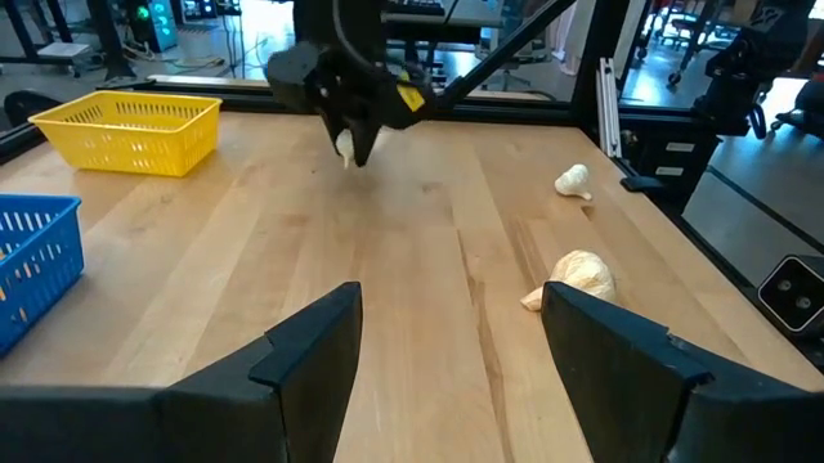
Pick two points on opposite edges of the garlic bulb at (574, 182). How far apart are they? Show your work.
Actual size ≈ 3.5 cm
Opposite edges: (555, 182), (587, 182)
Apparent size = 587 - 555 = 32 px
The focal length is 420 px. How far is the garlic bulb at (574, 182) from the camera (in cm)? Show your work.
Distance from the camera = focal length · actual size / apparent size = 420 · 3.5 / 32 = 45.9 cm
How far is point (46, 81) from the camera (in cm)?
311.6
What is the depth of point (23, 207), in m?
0.297
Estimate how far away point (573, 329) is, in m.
0.089
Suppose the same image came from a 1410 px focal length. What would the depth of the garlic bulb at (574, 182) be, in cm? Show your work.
Distance from the camera = focal length · actual size / apparent size = 1410 · 3.5 / 32 = 154.2 cm
